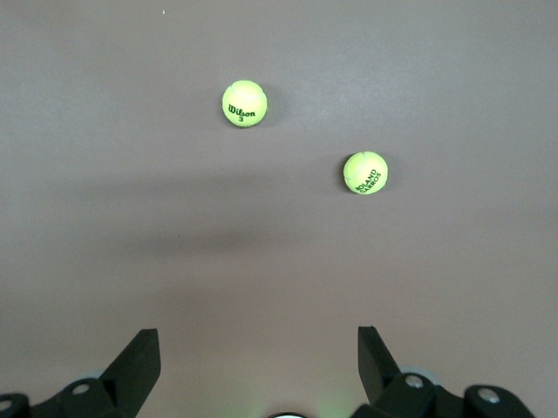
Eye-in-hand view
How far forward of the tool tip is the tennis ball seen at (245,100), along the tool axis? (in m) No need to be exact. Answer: approx. 0.35 metres
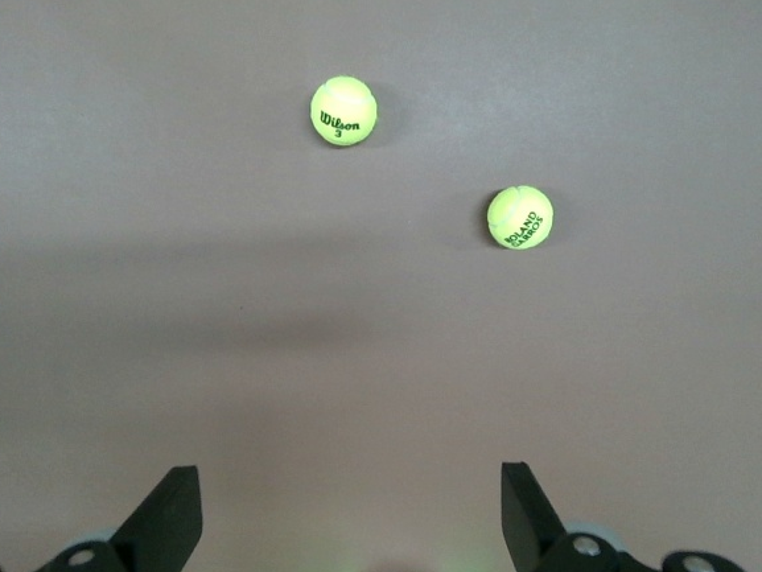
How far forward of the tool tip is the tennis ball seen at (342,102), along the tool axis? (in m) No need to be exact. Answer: approx. 0.36 metres
